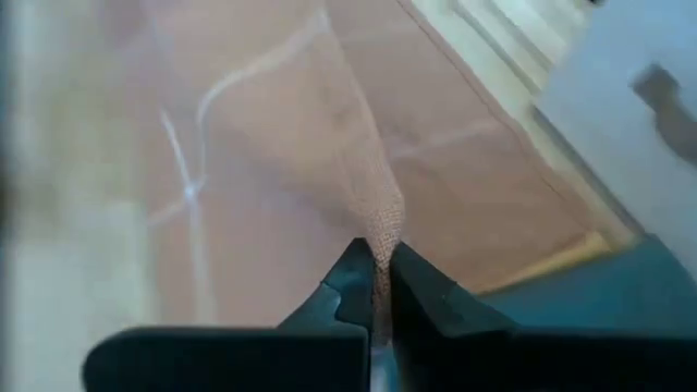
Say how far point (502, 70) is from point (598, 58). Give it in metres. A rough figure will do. 0.12 m
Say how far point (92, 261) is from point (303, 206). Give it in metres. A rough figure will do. 0.18 m
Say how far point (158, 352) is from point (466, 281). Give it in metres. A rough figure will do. 0.28 m
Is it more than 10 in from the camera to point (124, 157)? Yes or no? yes
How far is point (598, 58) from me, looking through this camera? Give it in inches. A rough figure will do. 12 in
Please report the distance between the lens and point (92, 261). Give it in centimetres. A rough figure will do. 29 cm
